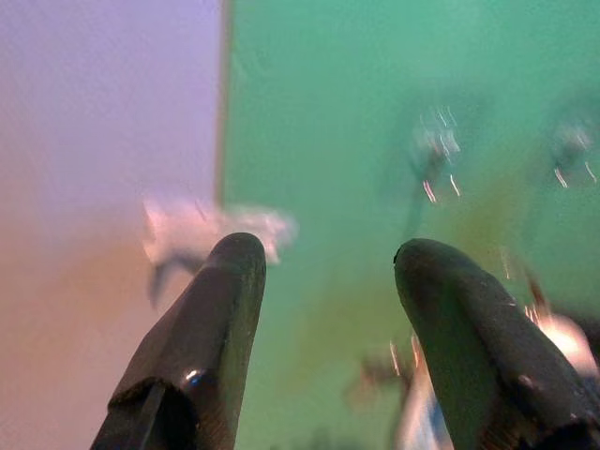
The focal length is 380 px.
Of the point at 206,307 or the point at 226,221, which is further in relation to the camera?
the point at 226,221

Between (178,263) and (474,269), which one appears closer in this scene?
(474,269)

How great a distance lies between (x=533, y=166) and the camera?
0.214 metres

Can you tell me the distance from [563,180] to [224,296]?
0.240 metres

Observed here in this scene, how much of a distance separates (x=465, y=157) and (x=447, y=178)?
0.013 m

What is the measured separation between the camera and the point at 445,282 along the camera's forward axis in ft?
0.244

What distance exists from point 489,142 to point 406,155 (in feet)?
0.159

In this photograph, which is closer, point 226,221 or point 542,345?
point 542,345

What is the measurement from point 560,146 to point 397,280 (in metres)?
0.172

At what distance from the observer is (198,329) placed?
61 millimetres

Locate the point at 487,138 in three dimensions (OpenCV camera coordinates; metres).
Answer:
(0.092, -0.043, 0.191)

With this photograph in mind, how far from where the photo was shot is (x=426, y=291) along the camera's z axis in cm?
8.2

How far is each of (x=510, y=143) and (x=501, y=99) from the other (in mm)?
29

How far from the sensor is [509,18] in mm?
158

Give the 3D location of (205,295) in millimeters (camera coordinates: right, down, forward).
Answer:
(-17, 13, 67)

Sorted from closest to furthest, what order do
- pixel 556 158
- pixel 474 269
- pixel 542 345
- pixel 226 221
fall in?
pixel 542 345
pixel 474 269
pixel 226 221
pixel 556 158

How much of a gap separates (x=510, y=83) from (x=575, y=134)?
6.6 centimetres

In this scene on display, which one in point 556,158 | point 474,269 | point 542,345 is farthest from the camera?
point 556,158

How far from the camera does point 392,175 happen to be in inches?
7.28

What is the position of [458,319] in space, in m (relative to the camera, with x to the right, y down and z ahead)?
(0.028, 0.017, 0.069)

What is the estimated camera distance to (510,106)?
0.184 metres

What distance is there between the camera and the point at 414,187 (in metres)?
0.194

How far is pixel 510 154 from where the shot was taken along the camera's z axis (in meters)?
0.203
